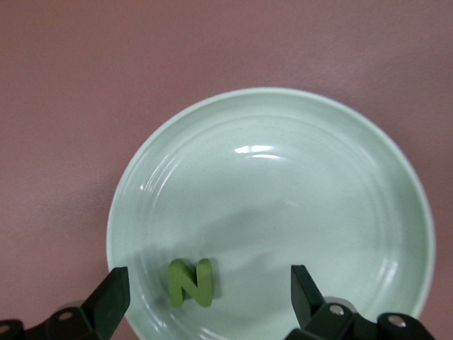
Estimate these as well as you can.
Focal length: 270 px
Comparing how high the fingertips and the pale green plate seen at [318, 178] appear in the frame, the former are lower.
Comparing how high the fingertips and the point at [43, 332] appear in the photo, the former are higher.
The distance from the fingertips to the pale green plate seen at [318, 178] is 9.2 cm.
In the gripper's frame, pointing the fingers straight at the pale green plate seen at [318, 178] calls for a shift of 7.1 cm to the right and 5.3 cm up.
